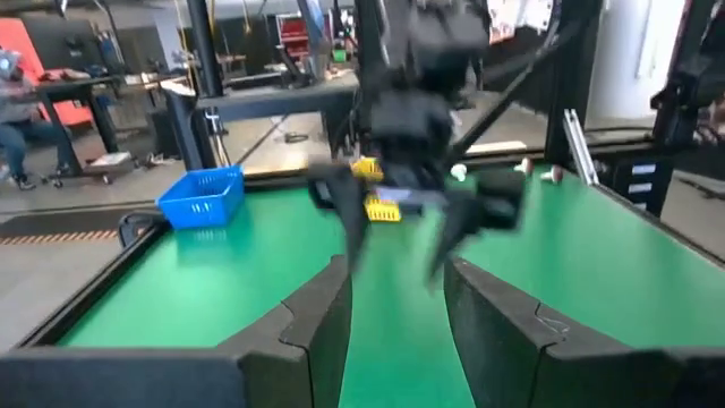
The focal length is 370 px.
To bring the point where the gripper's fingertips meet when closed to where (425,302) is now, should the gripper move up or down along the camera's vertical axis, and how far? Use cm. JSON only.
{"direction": "down", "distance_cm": 8.3}

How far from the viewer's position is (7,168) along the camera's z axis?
356.8 cm

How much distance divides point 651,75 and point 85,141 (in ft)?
18.121

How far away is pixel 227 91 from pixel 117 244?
1.825 metres

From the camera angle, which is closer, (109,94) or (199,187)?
(199,187)

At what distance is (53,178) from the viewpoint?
141.93 inches

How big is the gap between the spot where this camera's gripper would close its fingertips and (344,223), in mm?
204

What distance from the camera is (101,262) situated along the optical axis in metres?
2.179

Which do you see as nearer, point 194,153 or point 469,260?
point 469,260

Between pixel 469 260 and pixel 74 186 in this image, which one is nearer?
pixel 469 260

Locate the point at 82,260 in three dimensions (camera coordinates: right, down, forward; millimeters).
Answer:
(-1743, 323, 2232)

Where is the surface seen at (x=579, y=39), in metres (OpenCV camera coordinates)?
(0.376, -0.296, 0.639)

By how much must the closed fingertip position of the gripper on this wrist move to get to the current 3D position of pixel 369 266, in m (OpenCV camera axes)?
(-0.005, 0.056, 0.357)

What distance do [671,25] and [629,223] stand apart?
3.687 metres

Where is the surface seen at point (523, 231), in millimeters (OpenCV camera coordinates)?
(219, 34, 508)

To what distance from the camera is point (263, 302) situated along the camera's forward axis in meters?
0.420

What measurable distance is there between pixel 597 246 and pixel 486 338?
0.467 meters

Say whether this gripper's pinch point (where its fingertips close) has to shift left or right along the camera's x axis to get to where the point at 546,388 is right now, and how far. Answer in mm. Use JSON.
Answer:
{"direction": "right", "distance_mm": 18}

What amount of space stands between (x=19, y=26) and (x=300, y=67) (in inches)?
142.57

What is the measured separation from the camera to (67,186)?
3.565 metres

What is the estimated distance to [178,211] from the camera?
58.5cm

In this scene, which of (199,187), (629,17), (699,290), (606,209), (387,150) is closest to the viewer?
(387,150)

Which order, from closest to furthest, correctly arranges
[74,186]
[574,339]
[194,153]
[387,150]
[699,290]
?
[574,339], [387,150], [699,290], [194,153], [74,186]

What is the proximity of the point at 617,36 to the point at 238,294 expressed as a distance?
13.243 feet

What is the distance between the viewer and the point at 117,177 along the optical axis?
3.669 m

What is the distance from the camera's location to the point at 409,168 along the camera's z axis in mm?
304

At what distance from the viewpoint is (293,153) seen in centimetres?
355.2
